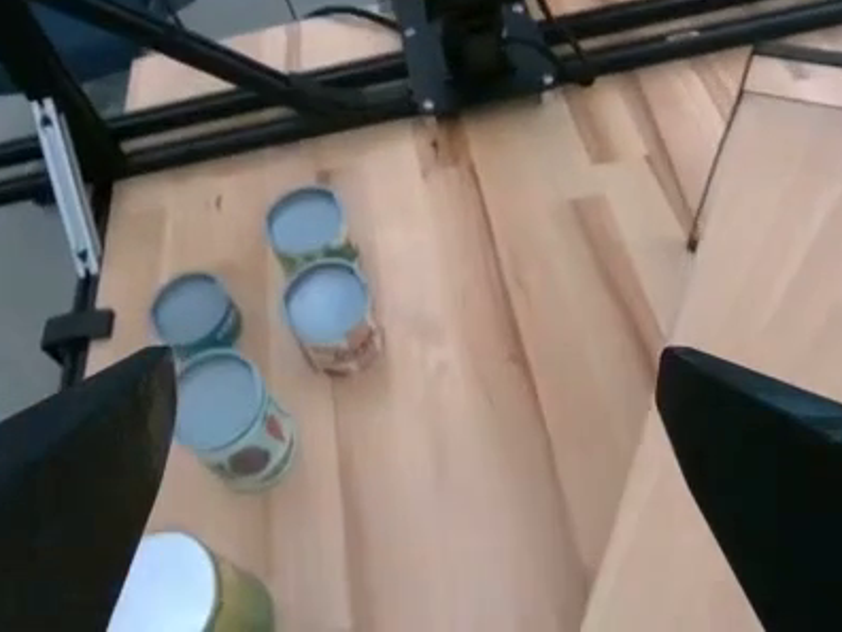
Compute the lateral displacement of the blue-topped cans located at 324,305 from the center of the fingertips.
Answer:
Left: 38 millimetres
how far forward must the claw go to be level with the blue-topped cans located at 324,305
Answer:
335 millimetres
